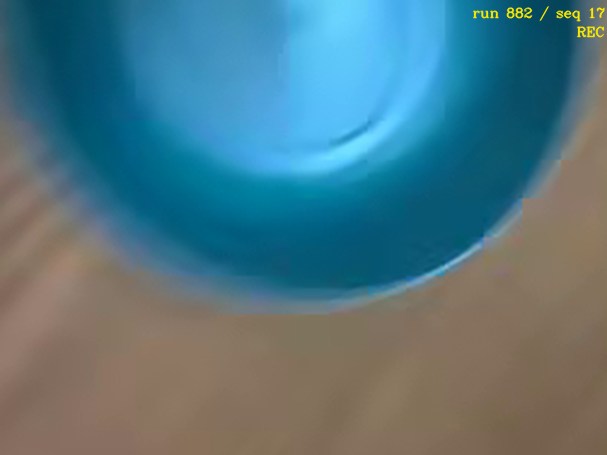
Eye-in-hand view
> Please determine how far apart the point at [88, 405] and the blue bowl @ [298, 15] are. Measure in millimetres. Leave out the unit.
153
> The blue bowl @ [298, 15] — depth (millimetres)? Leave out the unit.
271
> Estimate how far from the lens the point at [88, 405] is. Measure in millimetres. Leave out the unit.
295
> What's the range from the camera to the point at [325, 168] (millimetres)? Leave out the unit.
279
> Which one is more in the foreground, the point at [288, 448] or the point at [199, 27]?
point at [199, 27]
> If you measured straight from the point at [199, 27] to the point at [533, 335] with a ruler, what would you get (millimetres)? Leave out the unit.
180
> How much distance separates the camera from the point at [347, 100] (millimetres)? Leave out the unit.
278
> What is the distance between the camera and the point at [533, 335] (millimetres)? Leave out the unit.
323
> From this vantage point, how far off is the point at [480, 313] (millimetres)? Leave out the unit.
316
